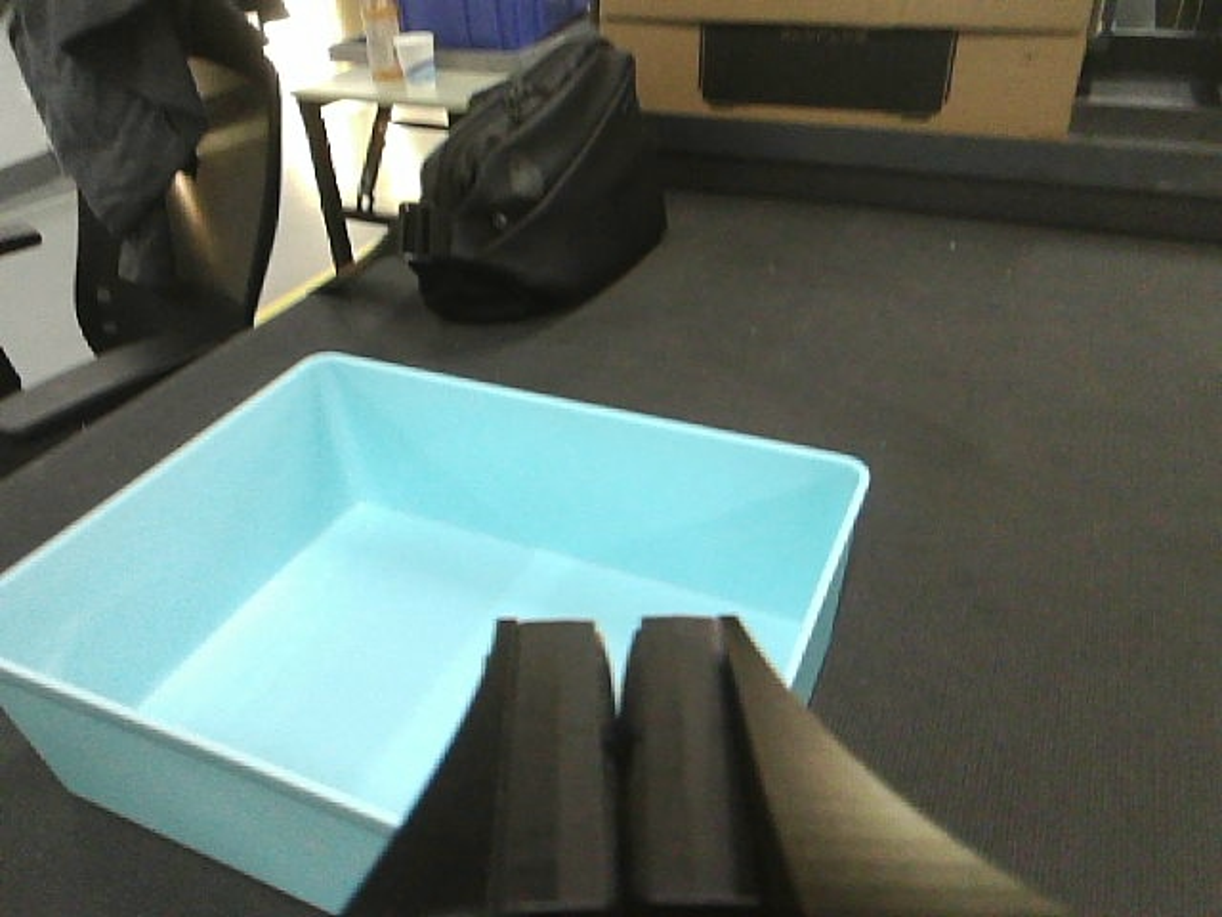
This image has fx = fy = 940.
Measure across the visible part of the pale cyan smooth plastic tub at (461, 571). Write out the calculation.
Physical size ≈ 32.3 cm
Edges: (46, 761), (755, 438)
Apparent size = √((755 - 46)² + (761 - 438)²) = 779 px
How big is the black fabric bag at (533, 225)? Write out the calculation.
Physical size ≈ 19.6 cm
Edges: (503, 85), (552, 309)
Apparent size = √((552 - 503)² + (309 - 85)²) = 229 px
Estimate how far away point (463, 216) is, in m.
0.712
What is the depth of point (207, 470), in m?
0.464
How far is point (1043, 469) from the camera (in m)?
0.572
